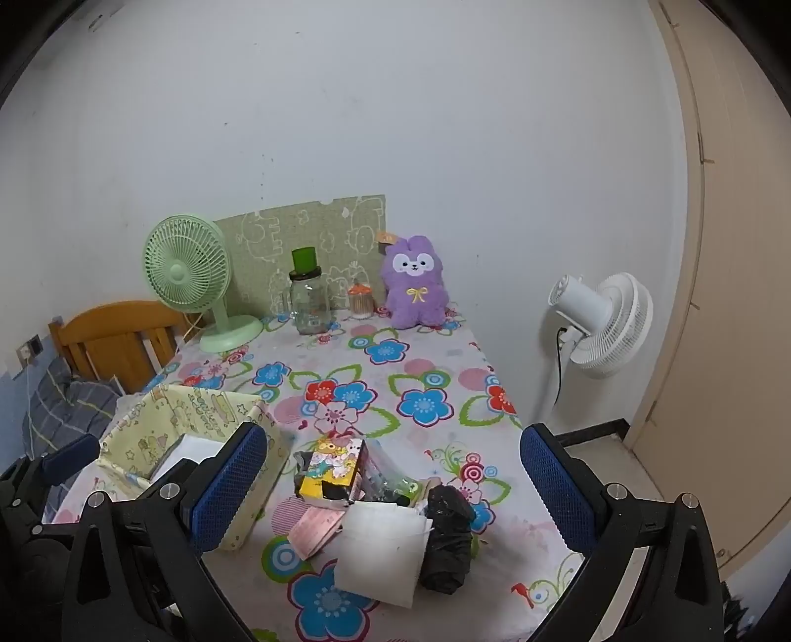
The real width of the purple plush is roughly 0.130 m.
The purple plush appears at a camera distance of 0.641 m.
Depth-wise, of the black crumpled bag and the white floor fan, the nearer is the black crumpled bag.
